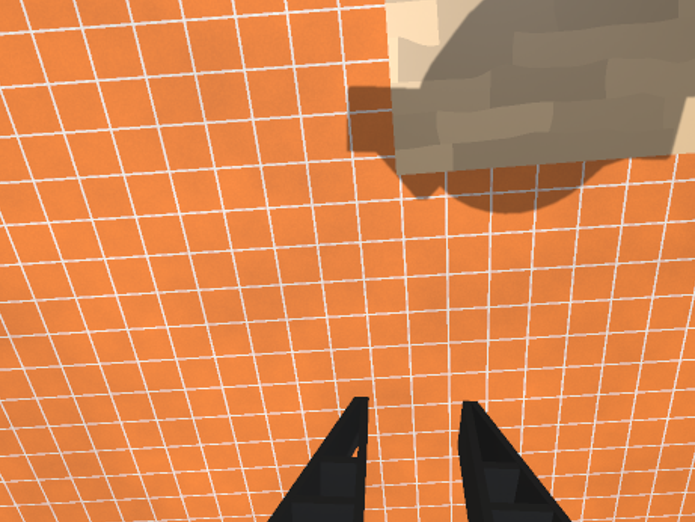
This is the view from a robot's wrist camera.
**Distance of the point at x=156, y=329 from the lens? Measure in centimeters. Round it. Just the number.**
26

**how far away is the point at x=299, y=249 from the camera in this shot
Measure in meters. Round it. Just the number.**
0.24

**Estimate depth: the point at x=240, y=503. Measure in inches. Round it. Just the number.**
12

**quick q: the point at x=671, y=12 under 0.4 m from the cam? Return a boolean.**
true

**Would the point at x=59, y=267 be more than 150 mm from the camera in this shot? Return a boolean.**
true

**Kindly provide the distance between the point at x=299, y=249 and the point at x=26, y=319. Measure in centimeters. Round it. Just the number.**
12

